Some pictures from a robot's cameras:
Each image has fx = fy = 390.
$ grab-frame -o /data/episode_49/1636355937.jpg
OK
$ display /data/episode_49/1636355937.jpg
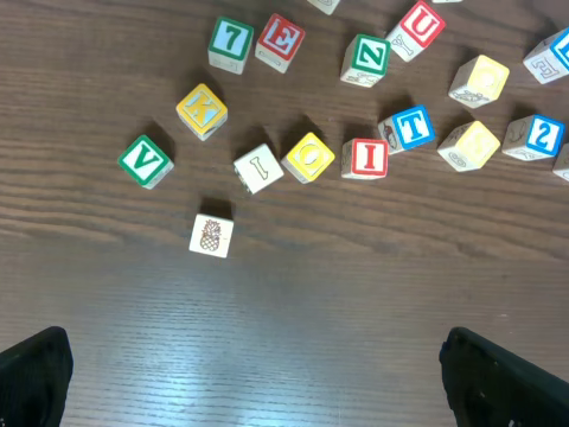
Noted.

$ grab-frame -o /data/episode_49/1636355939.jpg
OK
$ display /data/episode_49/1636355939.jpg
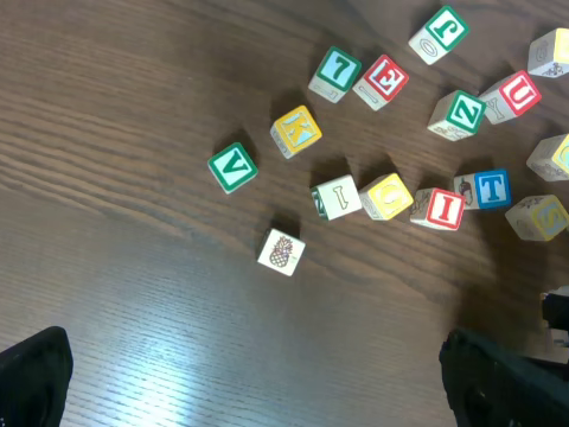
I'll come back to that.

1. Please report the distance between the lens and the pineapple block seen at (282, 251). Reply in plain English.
Estimated at 12.2in.
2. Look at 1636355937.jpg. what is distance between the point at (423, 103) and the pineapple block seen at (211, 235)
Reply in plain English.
Just about 8.9in.
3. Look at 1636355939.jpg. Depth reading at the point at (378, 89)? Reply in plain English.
The point at (378, 89) sits about 12.8in away.
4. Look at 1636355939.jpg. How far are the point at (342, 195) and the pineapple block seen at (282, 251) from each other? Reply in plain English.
It comes to 2.7in.
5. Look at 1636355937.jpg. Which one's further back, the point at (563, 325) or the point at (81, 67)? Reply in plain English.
The point at (563, 325) is deeper.
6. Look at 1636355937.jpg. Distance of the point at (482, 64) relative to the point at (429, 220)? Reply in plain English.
About 5.4in, straight-line.
